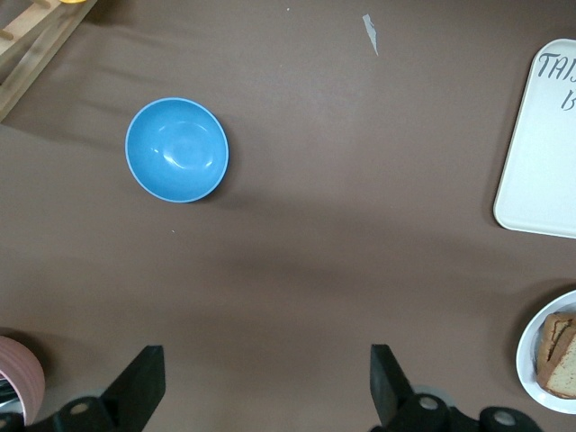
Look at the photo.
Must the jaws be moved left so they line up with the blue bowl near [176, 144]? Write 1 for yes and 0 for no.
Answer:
1
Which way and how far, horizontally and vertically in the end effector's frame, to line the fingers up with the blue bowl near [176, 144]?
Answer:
left by 15.0 centimeters and up by 13.9 centimeters
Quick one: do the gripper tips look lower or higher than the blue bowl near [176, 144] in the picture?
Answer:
lower
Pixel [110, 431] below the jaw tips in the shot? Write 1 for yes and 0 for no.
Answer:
1
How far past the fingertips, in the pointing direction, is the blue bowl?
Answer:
33.7 centimeters
